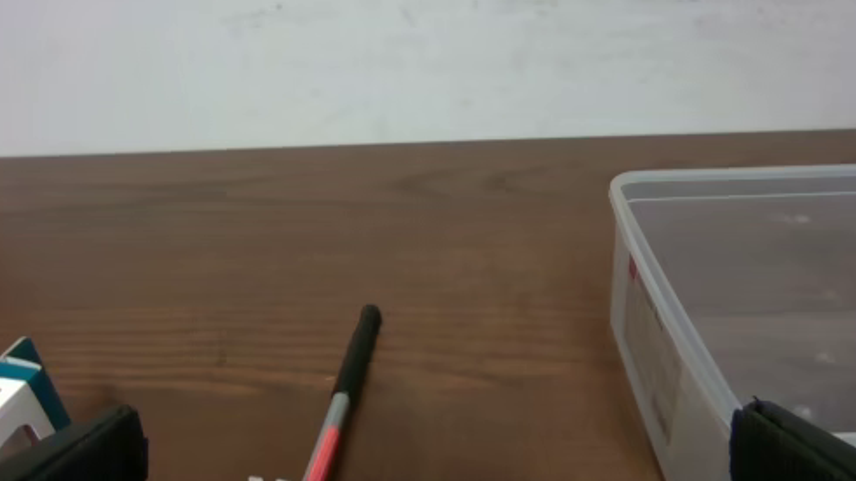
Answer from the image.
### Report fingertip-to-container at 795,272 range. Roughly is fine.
The Euclidean distance from the gripper fingertips to the container at 795,272 is 33 centimeters.

